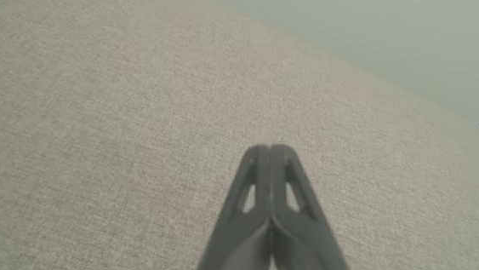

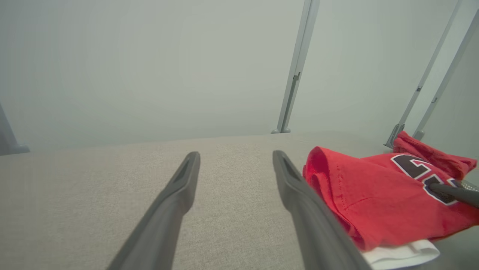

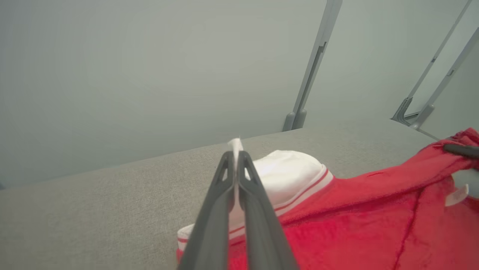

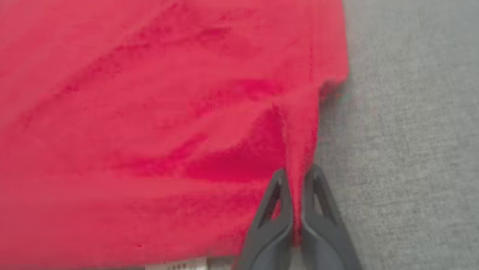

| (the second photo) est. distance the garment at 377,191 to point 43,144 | 85 cm. |
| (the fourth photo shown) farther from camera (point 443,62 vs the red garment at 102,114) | The red garment at 102,114. |
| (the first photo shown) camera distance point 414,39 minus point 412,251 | 49 cm. |
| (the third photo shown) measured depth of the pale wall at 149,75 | 43 cm. |
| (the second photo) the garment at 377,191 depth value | 24 cm. |
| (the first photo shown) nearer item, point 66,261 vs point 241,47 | Point 66,261. |
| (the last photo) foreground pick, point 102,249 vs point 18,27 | Point 102,249. |
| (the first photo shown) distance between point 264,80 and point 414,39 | 53 cm. |
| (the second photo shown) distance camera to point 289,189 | 8 cm. |
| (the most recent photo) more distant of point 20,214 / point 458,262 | Point 20,214. |
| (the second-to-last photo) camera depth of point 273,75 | 61 cm. |
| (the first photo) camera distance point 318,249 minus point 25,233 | -12 cm. |
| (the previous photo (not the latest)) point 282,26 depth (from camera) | 52 cm. |
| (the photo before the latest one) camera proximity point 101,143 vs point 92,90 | Point 92,90. |
